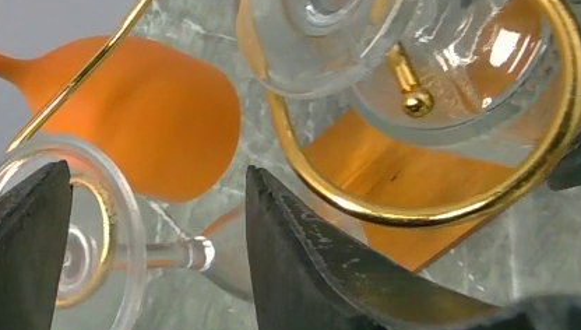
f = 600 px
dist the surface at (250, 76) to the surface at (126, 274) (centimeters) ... 39.6
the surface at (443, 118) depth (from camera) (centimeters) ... 14.9
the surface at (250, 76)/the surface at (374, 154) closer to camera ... surface at (374, 154)
